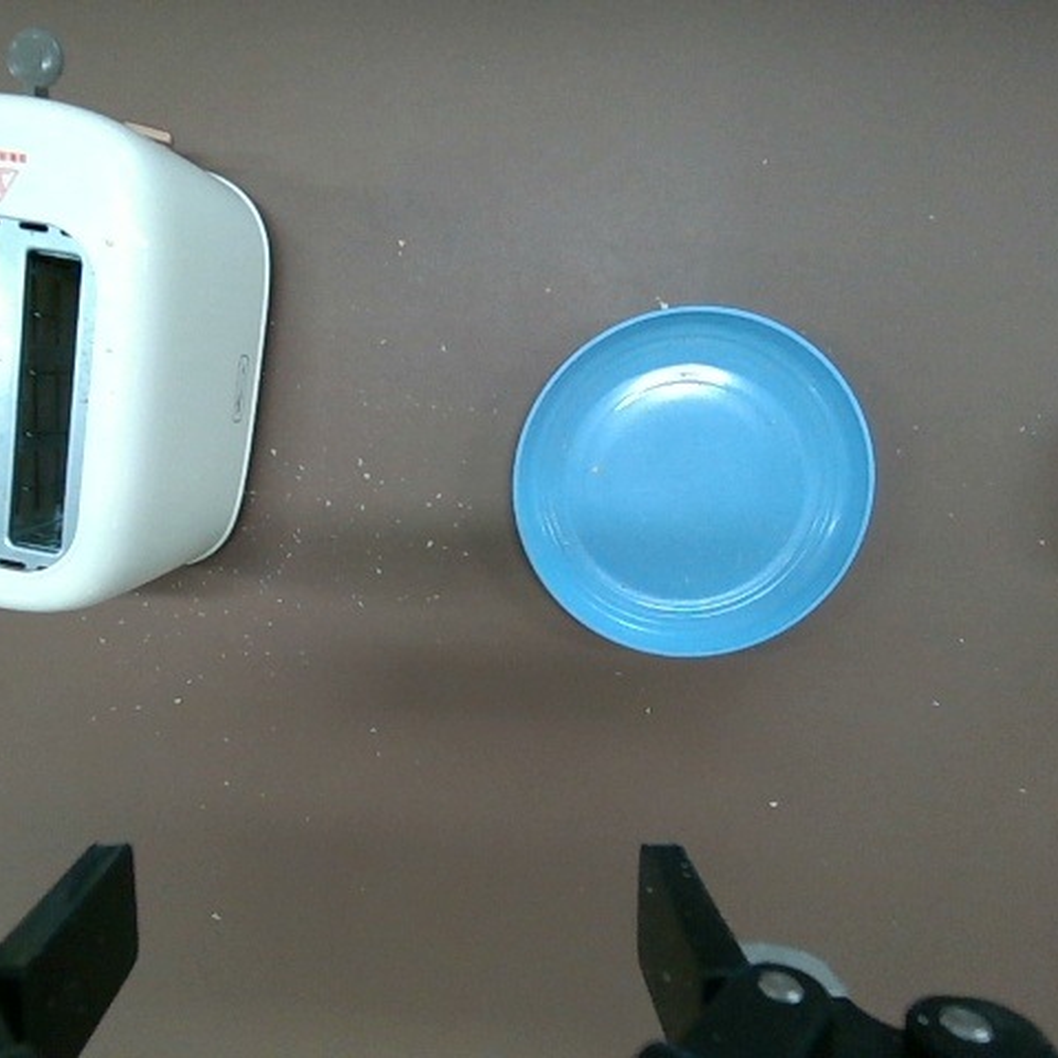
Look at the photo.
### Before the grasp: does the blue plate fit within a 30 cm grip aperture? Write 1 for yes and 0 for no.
1

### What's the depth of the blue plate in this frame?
49.6 cm

